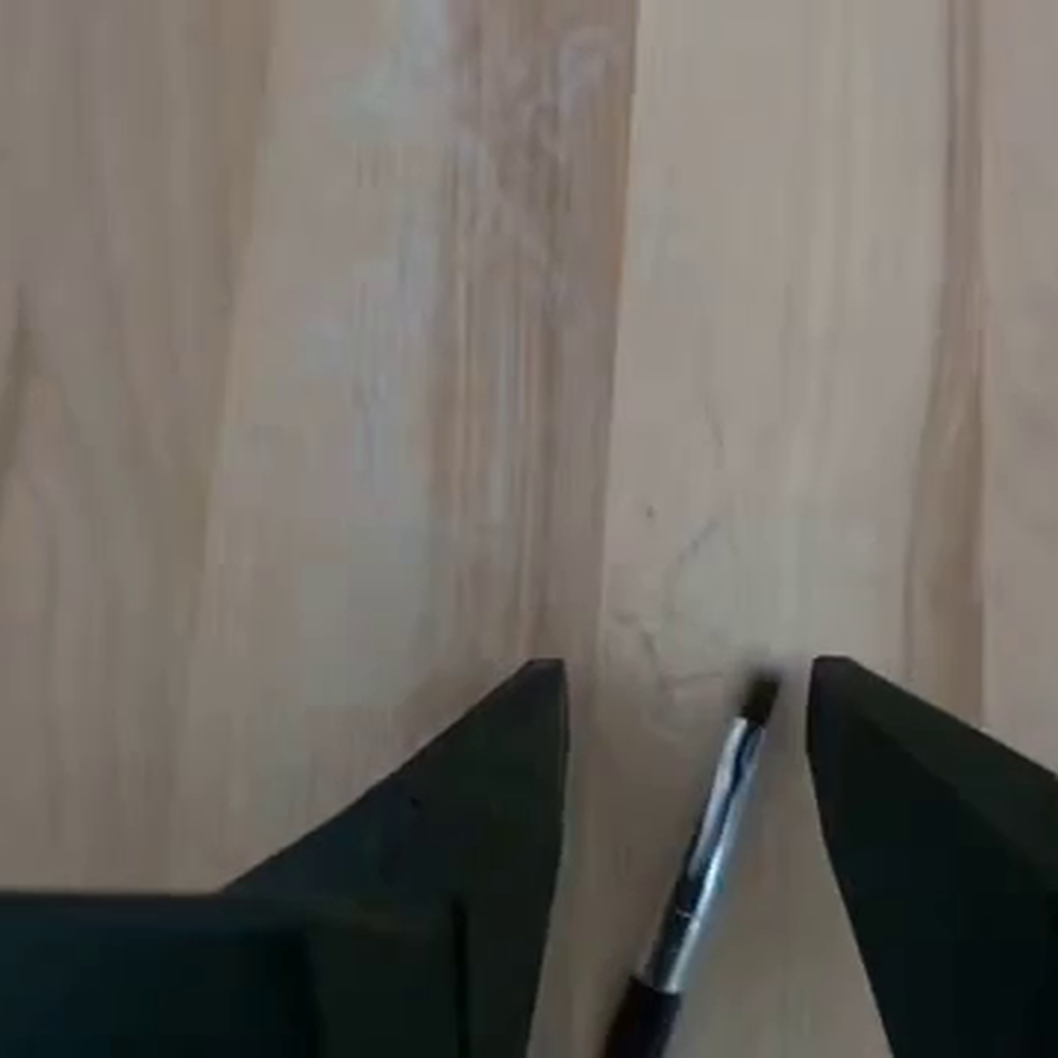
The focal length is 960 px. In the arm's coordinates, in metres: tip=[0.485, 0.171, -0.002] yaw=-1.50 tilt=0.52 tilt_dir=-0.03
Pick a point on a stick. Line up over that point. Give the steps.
Stick: at (706, 853)
Going straight down, the gripper lands at: (686, 693)
Offset right in the picture ≈ 0.001 m
Offset up in the picture ≈ -0.017 m
Picture right, in the arm's axes = (cos(yaw), sin(yaw)) = (cos(-1.50), sin(-1.50)) = (0.071, -0.997)
Picture up, in the arm's axes = (-sin(yaw), cos(yaw)) = (0.997, 0.071)
Move = offset right * picture right + offset up * picture up = 0.001 * (0.071, -0.997) + (-0.017) * (0.997, 0.071) = (-0.017, -0.002) m
Target = tip + move = (0.485, 0.171) + (-0.017, -0.002) = (0.468, 0.169) m
Distance to move = sqrt((-0.017)^2 + (-0.002)^2) = 0.017 m
Lined up before the move (within 0.02 m)? 0.017 < 0.02, so yes
